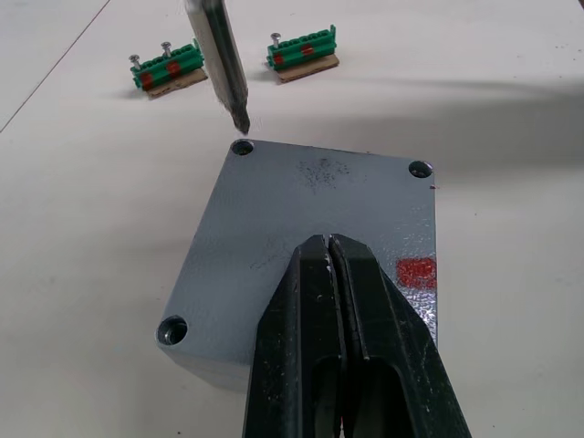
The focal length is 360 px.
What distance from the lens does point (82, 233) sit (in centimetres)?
18.3

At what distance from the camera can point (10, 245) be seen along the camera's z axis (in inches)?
7.11

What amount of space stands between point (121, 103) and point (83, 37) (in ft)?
0.326

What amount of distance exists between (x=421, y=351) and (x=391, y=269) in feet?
0.128

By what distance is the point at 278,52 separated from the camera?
0.770 ft

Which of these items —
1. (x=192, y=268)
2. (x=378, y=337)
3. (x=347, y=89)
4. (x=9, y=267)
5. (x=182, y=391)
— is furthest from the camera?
(x=347, y=89)

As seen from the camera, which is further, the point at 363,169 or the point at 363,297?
the point at 363,169

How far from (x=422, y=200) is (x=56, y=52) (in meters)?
0.306

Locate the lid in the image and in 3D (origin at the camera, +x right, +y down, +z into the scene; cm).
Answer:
(297, 207), at (0.1, -0.3, 11.2)

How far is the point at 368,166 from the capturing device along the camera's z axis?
0.121 m

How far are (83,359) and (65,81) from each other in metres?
0.205

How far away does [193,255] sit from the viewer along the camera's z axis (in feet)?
0.337

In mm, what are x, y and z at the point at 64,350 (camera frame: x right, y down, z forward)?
(-97, 56, 150)

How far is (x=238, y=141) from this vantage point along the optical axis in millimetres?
129

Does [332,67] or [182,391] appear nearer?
[182,391]

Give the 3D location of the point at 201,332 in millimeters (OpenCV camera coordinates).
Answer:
(-24, 30, 94)

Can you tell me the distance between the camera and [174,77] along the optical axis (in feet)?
0.800

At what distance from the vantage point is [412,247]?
4.07 inches
